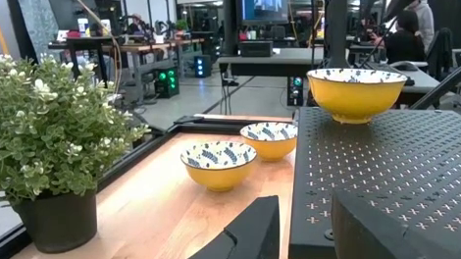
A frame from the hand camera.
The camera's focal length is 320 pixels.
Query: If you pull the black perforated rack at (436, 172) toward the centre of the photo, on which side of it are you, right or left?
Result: left
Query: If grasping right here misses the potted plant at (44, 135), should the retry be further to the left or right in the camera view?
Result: left
